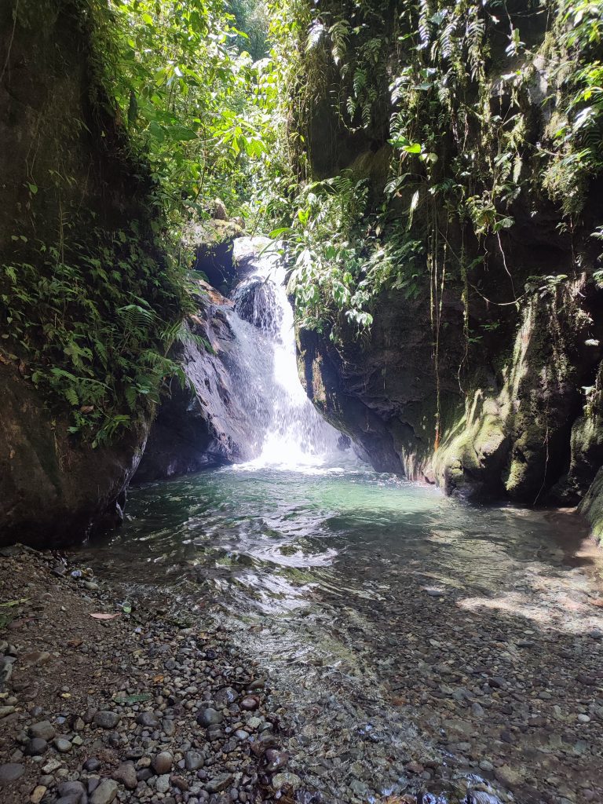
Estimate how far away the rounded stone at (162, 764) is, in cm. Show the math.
Edges: (161, 751), (161, 774)
Actual span ≈ 10.2 cm
Span in pixels = 774 - 751 = 23 px
Focal length ≈ 410 px
Depth = focal length · actual span / span in pixels = 410 · 10.2 / 23 = 181.8 cm
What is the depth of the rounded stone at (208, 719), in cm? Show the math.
Edges: (196, 717), (223, 717)
Actual span ≈ 13.4 cm
Span in pixels = 223 - 196 = 27 px
Depth = focal length · actual span / span in pixels = 410 · 13.4 / 27 = 203.5 cm
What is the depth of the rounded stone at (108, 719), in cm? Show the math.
Edges: (93, 720), (119, 720)
Actual span ≈ 13.1 cm
Span in pixels = 119 - 93 = 26 px
Depth = focal length · actual span / span in pixels = 410 · 13.1 / 26 = 206.6 cm
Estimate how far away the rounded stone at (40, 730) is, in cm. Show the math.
Edges: (28, 730), (55, 730)
Actual span ≈ 12.2 cm
Span in pixels = 55 - 28 = 27 px
Depth = focal length · actual span / span in pixels = 410 · 12.2 / 27 = 185.3 cm
